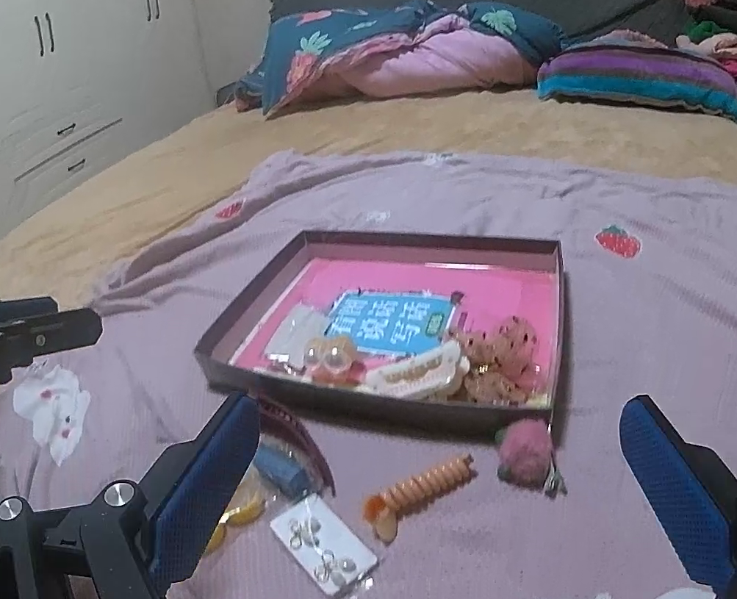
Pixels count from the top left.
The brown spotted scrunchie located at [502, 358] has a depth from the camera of 31.8 centimetres.
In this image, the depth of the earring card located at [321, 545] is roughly 25.0 centimetres.
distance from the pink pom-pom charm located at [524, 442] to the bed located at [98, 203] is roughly 113.9 centimetres
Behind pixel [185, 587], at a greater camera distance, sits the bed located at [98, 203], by 76.2 centimetres.
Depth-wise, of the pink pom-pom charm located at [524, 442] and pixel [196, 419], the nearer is the pink pom-pom charm located at [524, 442].
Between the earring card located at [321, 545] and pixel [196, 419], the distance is 17.0 centimetres.
